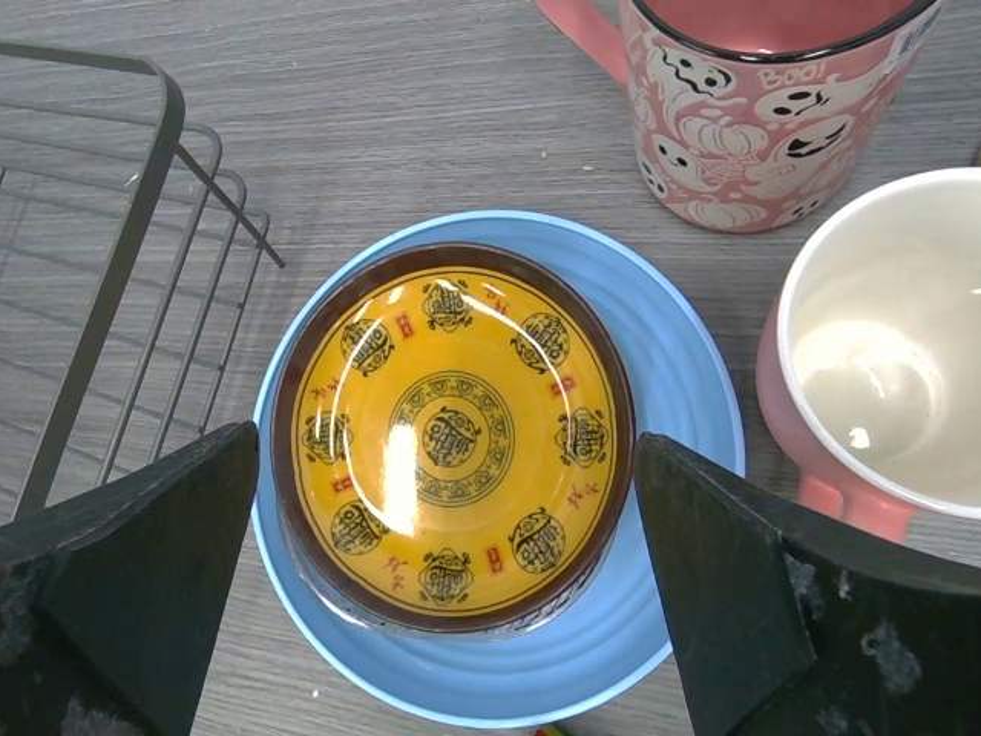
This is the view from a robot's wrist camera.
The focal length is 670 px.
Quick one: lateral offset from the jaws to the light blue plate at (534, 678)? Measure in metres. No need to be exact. right 0.03m
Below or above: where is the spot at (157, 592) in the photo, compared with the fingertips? below
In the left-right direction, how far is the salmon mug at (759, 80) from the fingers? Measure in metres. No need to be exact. right 0.08m
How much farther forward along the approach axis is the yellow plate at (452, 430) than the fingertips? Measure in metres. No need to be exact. 0.07m
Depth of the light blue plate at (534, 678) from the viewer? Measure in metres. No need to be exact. 0.24m
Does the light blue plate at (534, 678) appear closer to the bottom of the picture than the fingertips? yes
